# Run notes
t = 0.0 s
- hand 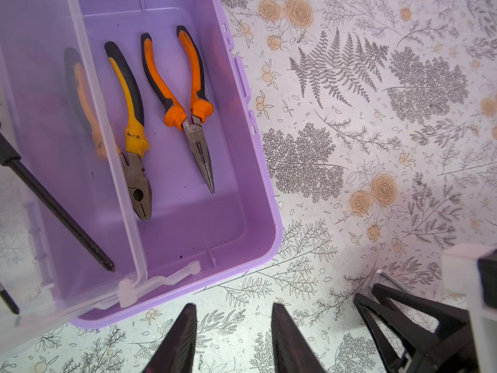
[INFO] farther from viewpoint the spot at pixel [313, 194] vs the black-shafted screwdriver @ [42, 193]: The spot at pixel [313, 194].
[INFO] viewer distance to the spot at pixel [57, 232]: 13 cm.
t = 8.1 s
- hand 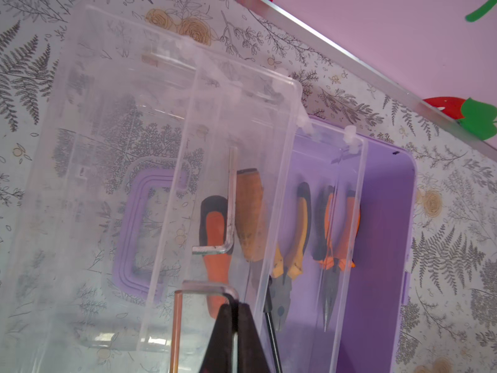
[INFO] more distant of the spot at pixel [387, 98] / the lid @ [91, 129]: The spot at pixel [387, 98].
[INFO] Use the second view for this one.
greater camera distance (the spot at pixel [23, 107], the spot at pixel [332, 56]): The spot at pixel [332, 56].
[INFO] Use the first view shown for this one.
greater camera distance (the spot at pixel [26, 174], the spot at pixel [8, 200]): The spot at pixel [8, 200].
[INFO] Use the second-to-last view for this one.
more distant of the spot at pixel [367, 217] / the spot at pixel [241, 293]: The spot at pixel [367, 217].
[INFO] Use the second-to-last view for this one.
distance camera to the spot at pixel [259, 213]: 19 cm.
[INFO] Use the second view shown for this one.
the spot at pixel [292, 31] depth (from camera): 29 cm.
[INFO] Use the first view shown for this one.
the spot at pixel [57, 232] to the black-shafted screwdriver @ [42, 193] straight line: 3 cm.
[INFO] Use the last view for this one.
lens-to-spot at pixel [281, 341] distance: 25 cm.
